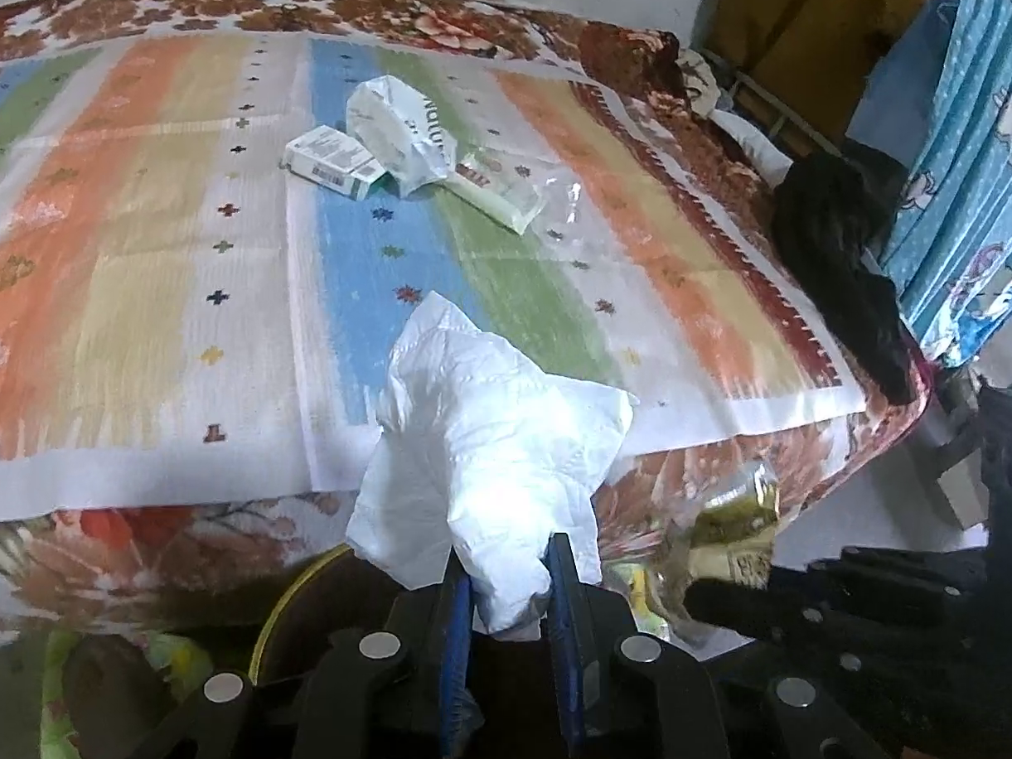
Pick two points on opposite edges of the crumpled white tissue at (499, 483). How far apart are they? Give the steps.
Actual span ≈ 6.7 cm
Opposite edges: (379, 421), (596, 534)
Span in pixels = √((596 - 379)² + (534 - 421)²) = 245 px
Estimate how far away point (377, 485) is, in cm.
13.7
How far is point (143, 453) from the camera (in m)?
0.23
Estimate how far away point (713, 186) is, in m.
0.85
